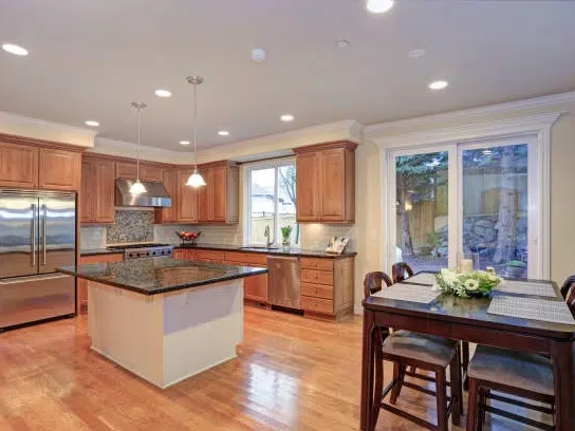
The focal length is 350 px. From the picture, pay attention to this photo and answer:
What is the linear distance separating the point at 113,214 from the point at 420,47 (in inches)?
200

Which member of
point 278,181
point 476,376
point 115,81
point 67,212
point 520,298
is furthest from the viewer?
point 278,181

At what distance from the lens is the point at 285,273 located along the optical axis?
4997mm

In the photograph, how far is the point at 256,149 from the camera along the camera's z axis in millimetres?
5645

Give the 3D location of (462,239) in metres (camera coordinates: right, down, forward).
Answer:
(2.15, 0.29, 4.22)

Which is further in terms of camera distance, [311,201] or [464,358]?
[311,201]

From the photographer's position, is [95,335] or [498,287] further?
[95,335]

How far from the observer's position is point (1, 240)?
422cm

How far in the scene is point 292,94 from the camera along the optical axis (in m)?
3.57

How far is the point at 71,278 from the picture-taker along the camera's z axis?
481 cm

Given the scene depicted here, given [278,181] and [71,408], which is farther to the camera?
[278,181]

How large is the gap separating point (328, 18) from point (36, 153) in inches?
166

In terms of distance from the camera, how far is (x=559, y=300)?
2.22m

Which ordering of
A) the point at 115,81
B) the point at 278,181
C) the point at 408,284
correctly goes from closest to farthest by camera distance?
the point at 408,284 < the point at 115,81 < the point at 278,181

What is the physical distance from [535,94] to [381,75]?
5.75ft

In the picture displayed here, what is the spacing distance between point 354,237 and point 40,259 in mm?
4185

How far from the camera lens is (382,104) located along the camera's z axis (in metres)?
3.85

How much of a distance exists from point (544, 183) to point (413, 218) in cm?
147

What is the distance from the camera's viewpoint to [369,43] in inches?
99.1

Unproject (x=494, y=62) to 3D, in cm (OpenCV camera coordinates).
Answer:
(170, -125, 282)

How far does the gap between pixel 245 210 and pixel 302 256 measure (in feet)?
6.40

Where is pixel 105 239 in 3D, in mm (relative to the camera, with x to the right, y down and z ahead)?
(-3052, 399, 5850)

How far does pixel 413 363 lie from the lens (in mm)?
2111
